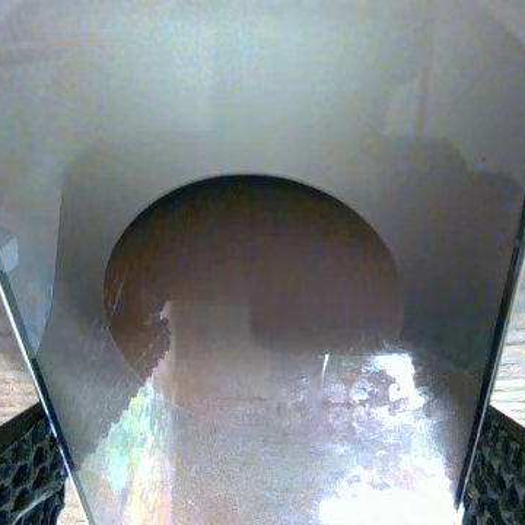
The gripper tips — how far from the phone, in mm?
Close to 53 mm.
